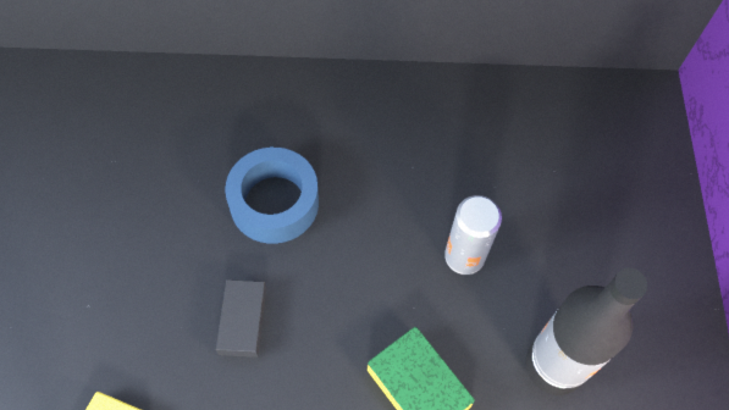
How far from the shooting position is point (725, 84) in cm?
102.5

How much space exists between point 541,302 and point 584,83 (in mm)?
348

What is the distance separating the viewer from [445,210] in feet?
3.547

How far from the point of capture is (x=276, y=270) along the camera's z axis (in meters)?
1.043

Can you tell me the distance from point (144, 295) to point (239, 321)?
13.0cm

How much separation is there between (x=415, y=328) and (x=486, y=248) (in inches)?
5.05

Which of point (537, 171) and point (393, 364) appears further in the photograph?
point (537, 171)

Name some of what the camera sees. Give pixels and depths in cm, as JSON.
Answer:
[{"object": "bottle", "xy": [585, 333], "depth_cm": 79.9}, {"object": "can", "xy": [473, 234], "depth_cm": 92.5}, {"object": "box", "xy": [241, 319], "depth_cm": 98.9}, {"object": "sponge", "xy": [420, 384], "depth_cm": 95.0}]

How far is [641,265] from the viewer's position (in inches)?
41.43

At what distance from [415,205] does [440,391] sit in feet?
0.837

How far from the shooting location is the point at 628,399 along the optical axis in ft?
3.213

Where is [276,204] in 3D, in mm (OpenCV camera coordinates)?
(-114, -1, 1081)

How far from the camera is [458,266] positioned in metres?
1.021

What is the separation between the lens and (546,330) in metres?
0.895

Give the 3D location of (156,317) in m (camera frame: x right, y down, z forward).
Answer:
(-0.249, 0.136, 1.016)

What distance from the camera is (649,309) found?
102.7 cm
